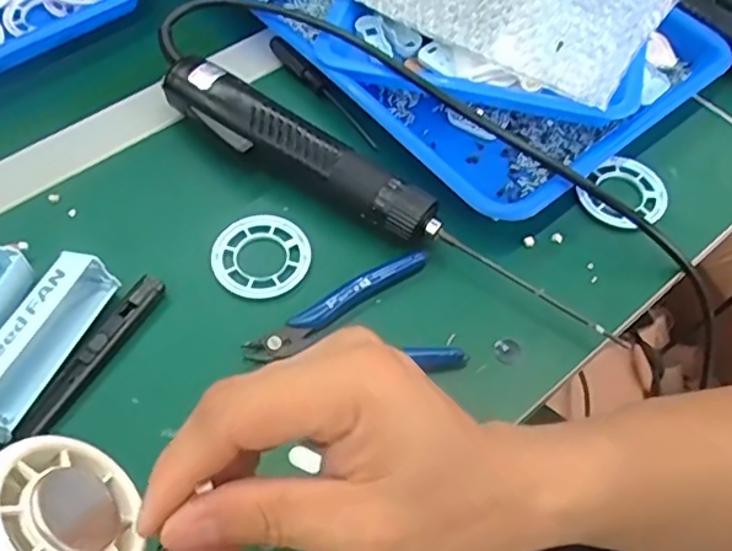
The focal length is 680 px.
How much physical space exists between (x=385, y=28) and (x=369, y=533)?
0.389m

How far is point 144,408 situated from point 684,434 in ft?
0.879

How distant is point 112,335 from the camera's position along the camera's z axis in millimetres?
373

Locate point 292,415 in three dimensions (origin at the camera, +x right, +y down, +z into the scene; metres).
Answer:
(-0.023, 0.043, 0.211)

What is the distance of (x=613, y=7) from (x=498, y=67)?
9.6 centimetres

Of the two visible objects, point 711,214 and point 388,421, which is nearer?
point 388,421

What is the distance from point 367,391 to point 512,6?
362 mm

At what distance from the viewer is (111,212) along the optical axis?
0.427 meters

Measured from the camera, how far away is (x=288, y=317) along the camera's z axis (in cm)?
38.9

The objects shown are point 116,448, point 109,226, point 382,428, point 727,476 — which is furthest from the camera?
point 109,226

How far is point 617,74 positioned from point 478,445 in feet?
0.992

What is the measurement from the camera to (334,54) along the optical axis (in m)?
0.467

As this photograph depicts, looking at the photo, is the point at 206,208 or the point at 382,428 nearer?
the point at 382,428

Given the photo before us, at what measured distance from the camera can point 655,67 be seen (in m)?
0.508

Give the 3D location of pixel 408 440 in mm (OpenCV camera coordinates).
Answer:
(14, 53, 220)

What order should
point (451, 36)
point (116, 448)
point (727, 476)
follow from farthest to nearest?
1. point (451, 36)
2. point (116, 448)
3. point (727, 476)

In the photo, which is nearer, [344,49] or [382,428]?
[382,428]

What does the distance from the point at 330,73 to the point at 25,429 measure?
287 millimetres

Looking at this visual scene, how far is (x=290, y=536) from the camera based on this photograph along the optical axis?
0.718 ft

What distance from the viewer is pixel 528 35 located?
0.470 m

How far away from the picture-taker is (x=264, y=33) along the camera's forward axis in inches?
19.72

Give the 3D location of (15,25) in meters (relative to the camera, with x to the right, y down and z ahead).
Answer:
(-0.264, -0.188, 0.514)

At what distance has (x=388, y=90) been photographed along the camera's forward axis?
0.488 m
